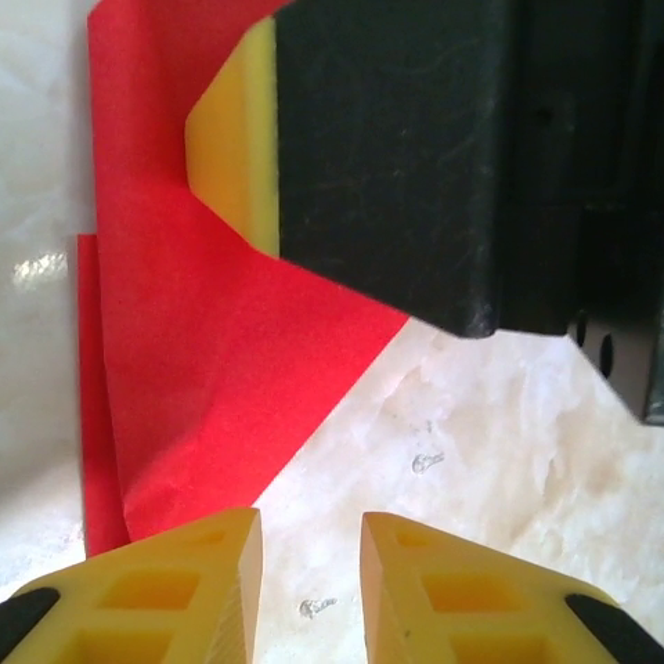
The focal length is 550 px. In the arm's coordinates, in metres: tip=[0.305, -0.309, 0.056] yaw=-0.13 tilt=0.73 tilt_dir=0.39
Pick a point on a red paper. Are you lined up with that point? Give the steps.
Red paper: at (233, 349)
Spot straight below the gripper: (204, 466)
Gap right in the image ≈ 0.008 m
Gap up in the image ≈ 0.027 m
Image right, in the arm's axes = (cos(yaw), sin(yaw)) = (cos(-0.13), sin(-0.13)) = (0.992, -0.130)
Image up, in the arm's axes = (-sin(yaw), cos(yaw)) = (0.130, 0.992)
Move = gap right × image right + gap up × image up = 0.008 × (0.992, -0.130) + 0.027 × (0.130, 0.992) = (0.011, 0.026) m
Goal = tip + move = (0.305, -0.309) + (0.011, 0.026) = (0.316, -0.283) m
Length of the move = √(0.011² + 0.026²) = 0.028 m
Lined up (within 0.02 m)? 0.028 ≥ 0.02, so no
